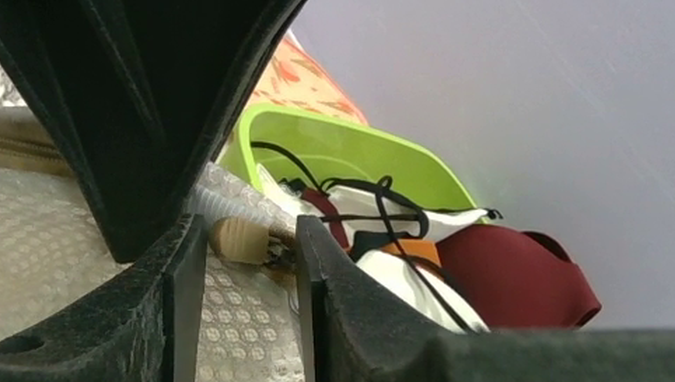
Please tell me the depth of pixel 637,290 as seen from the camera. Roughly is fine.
approximately 58 cm
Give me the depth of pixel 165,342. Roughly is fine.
approximately 9 cm
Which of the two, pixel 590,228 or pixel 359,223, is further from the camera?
pixel 590,228
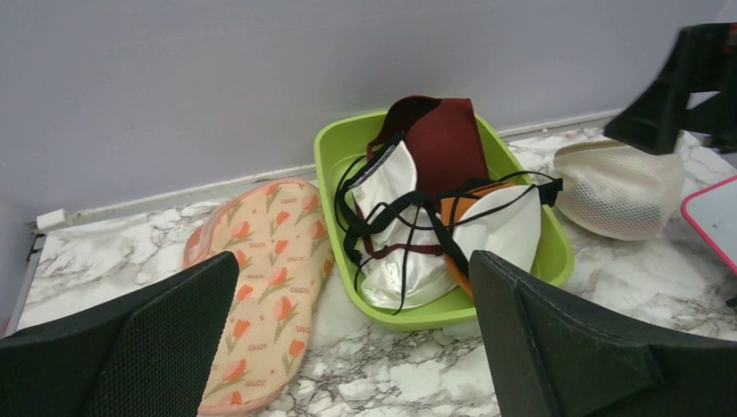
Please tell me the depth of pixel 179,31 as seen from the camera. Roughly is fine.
approximately 46 cm
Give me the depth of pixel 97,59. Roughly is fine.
approximately 46 cm
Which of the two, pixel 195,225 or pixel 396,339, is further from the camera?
pixel 195,225
